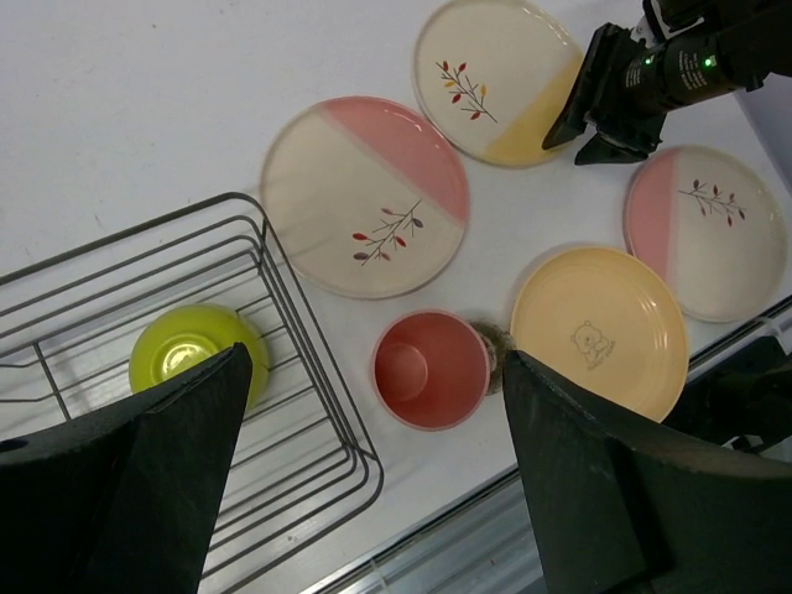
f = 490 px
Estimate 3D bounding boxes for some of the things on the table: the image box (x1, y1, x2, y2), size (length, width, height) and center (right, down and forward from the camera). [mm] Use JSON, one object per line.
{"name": "red cup", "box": [371, 311, 490, 431], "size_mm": [85, 70, 121], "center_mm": [22, 62, 413]}

